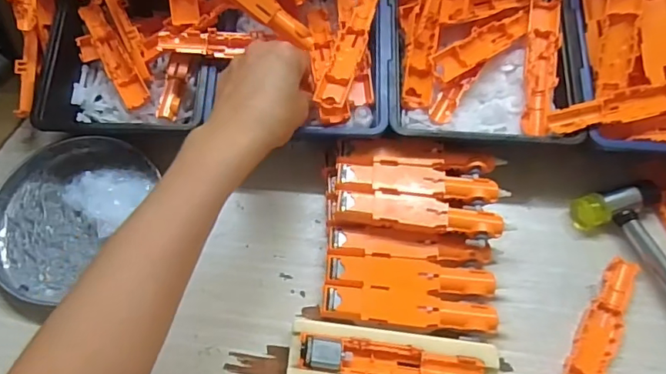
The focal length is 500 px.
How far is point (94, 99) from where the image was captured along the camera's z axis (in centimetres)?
42.9

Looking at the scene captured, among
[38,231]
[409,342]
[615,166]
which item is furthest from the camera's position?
[615,166]

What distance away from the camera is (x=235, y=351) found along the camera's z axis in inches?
14.56

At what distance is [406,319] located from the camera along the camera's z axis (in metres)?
0.367

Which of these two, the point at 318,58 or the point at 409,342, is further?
the point at 318,58

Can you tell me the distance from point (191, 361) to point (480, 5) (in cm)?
36.6

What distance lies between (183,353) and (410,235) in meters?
0.191

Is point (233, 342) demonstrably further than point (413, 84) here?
No

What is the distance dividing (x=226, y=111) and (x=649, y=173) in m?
0.353

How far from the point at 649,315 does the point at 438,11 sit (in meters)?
0.270

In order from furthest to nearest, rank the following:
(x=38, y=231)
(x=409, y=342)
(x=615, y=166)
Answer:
(x=615, y=166) → (x=38, y=231) → (x=409, y=342)

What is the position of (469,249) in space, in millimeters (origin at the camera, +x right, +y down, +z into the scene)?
(99, 46, 392)

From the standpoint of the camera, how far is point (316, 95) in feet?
1.249

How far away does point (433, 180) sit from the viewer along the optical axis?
1.291 feet

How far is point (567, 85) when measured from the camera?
41.3 centimetres

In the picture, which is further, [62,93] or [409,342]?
[62,93]

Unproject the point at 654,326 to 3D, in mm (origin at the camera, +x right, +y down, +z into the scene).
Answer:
(223, 97, 390)

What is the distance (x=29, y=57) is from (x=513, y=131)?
0.411 m

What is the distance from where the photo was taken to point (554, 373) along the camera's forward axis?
1.233 feet

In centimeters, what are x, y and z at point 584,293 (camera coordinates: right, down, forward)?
(18.3, 7.8, 40.3)

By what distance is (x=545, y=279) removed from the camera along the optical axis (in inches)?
16.05

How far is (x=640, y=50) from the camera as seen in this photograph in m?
0.415

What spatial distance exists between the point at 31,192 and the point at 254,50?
244mm
